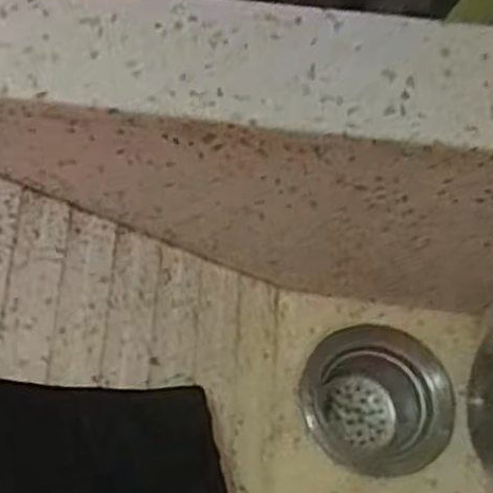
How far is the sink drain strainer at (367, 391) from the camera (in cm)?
60.3
